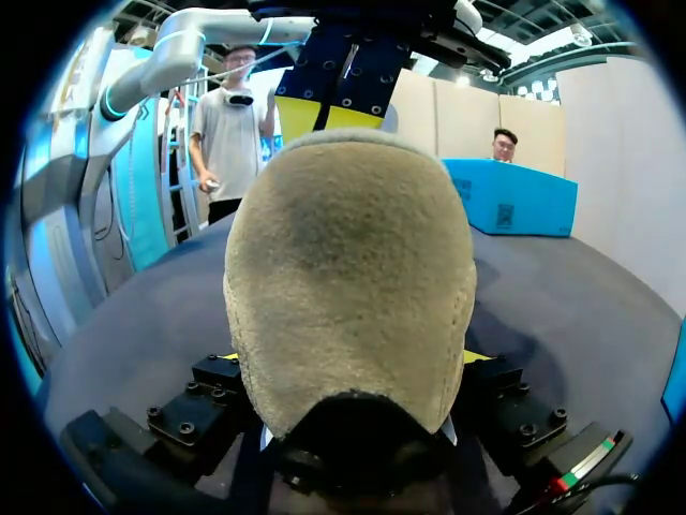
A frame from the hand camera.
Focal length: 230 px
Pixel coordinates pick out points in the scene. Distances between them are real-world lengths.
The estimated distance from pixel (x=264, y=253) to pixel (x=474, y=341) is 16cm.
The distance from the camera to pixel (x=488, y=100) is 169cm.
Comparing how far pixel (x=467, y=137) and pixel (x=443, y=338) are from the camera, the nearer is pixel (x=443, y=338).
